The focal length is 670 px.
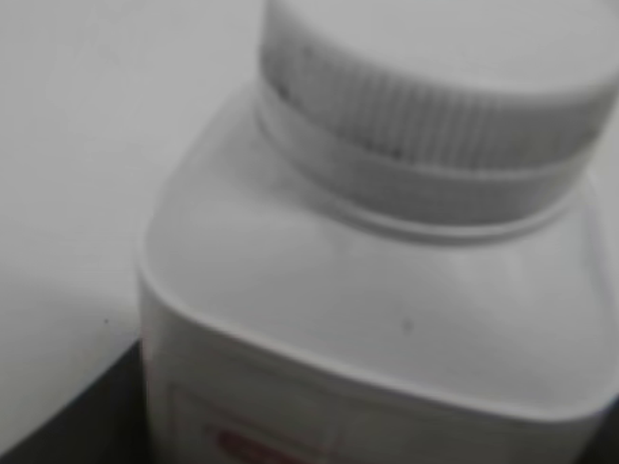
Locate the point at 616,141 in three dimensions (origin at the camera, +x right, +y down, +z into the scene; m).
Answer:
(0.096, -0.028, 0.205)

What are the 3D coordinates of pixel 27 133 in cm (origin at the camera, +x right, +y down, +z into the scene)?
(-7.5, -2.6, 17.8)

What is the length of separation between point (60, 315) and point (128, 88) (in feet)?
0.255

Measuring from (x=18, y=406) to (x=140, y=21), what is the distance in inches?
5.27

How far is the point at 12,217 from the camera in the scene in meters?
0.160

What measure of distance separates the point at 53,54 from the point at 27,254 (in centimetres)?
7.6

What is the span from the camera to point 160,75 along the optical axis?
201 mm

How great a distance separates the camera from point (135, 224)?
16.1 cm

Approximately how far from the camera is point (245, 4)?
232 mm

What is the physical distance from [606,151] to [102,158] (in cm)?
14.7

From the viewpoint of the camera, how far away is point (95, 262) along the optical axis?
0.505ft

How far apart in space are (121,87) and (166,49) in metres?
0.023

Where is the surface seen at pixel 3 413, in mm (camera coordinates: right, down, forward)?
(-57, 33, 130)

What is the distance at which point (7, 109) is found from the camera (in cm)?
18.4

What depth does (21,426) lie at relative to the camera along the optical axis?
0.129 metres

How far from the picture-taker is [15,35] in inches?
8.07

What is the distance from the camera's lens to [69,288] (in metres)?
0.149
